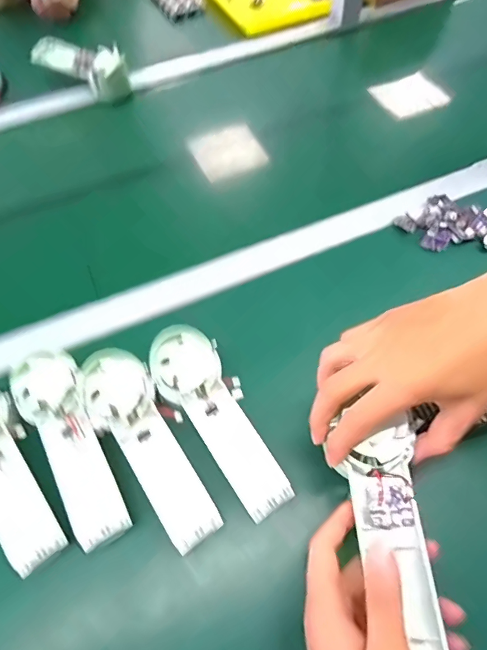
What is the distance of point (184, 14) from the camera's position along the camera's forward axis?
0.80 m

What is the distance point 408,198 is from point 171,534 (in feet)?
1.55

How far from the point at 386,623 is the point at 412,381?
138mm

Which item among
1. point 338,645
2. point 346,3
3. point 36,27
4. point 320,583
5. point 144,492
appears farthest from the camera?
point 36,27

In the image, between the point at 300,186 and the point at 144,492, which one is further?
the point at 300,186

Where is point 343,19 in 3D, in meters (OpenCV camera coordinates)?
(0.176, -0.534, 0.745)

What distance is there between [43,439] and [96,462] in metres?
0.06

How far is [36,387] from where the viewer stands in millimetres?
386

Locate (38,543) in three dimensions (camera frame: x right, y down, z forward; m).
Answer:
(-0.167, 0.178, 0.347)

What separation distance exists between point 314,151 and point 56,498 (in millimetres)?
806

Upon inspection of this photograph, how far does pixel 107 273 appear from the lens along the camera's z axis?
1.724 ft

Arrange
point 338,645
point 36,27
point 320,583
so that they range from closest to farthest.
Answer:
point 338,645 → point 320,583 → point 36,27

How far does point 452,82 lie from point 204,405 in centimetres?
86.4

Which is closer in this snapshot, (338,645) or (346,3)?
(338,645)

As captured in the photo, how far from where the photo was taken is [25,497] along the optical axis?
1.200 ft

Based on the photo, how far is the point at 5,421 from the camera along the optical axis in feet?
1.28

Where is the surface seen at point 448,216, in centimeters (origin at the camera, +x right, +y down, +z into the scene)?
(24.0, -12.7, 50.0)

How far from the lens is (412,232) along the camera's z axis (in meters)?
0.50

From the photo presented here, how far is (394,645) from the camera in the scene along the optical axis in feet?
0.76

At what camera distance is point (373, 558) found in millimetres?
258

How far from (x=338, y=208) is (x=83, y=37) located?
0.65 metres

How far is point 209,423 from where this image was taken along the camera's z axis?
0.38 metres

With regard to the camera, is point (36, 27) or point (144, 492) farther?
point (36, 27)
